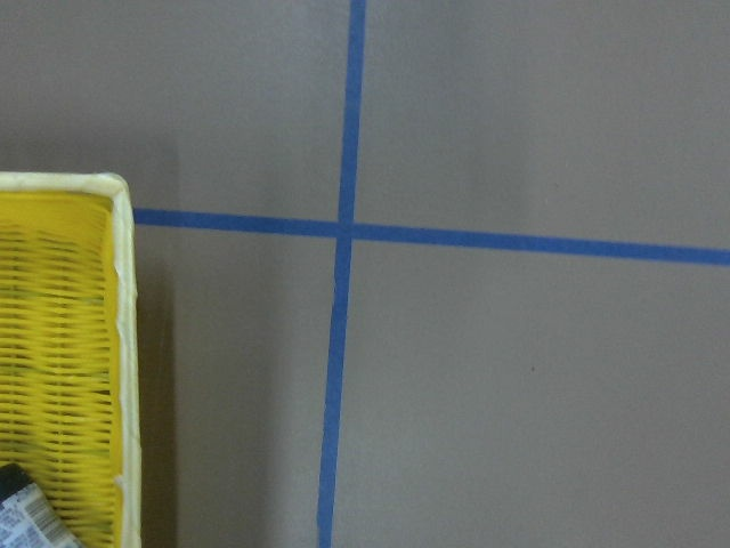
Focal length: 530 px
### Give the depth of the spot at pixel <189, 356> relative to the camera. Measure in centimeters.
33.2 cm

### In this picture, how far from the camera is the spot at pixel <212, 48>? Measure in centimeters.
34.0 cm

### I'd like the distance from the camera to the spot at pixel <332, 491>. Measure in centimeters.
33.2 cm

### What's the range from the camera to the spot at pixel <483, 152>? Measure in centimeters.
34.5 cm

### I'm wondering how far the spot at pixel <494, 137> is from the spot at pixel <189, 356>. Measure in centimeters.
24.2 cm

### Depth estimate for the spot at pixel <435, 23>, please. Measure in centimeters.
34.6 cm

